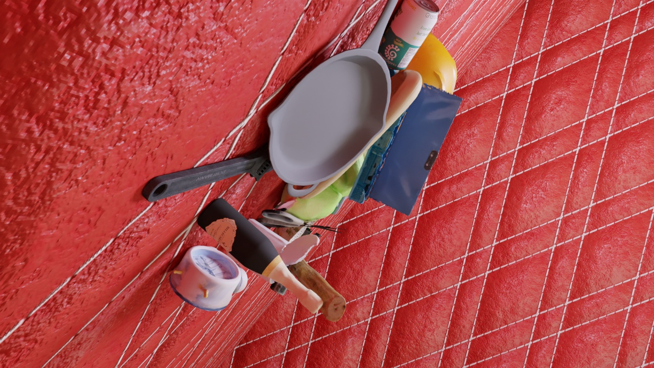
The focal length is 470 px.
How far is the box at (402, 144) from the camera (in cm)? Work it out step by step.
Edge pixels: (434, 87), (379, 202)
Physical span parallel to the image plane ≈ 21.5 cm
Span in pixels = sqrt((434 - 379)^2 + (202 - 87)^2) = 127 px
Distance from the camera = focal length * physical span / span in pixels = 470 * 21.5 / 127 = 79.6 cm
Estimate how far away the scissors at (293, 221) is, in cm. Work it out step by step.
Edge pixels: (259, 222), (336, 228)
Physical span parallel to the image plane ≈ 14.2 cm
Span in pixels = sqrt((336 - 259)^2 + (228 - 222)^2) = 77 px
Distance from the camera = focal length * physical span / span in pixels = 470 * 14.2 / 77 = 86.7 cm
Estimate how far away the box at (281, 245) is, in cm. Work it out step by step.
Edge pixels: (247, 220), (319, 239)
Physical span parallel to the image plane ≈ 12.0 cm
Span in pixels = sqrt((319 - 247)^2 + (239 - 220)^2) = 74 px
Distance from the camera = focal length * physical span / span in pixels = 470 * 12.0 / 74 = 76.2 cm
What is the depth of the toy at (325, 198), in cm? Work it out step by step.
Edge pixels: (286, 210), (363, 162)
Physical span parallel to the image plane ≈ 17.1 cm
Span in pixels = sqrt((363 - 286)^2 + (210 - 162)^2) = 91 px
Distance from the camera = focal length * physical span / span in pixels = 470 * 17.1 / 91 = 88.3 cm
